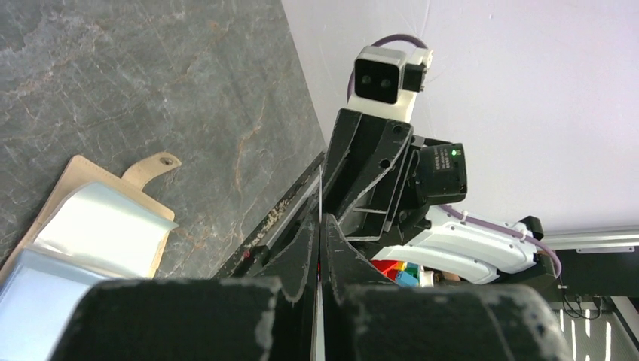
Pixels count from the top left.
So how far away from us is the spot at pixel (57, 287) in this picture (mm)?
about 218 millimetres
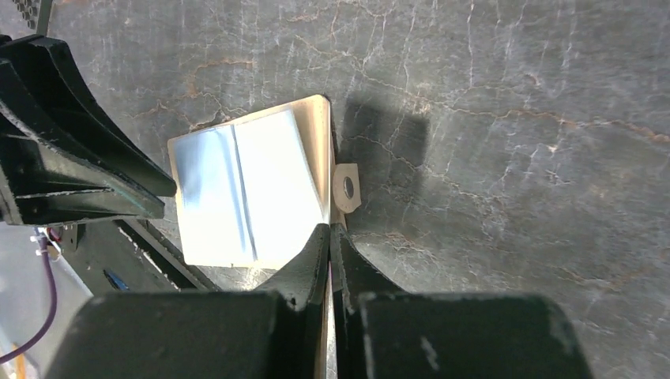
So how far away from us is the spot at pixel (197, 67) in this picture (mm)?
about 251 millimetres
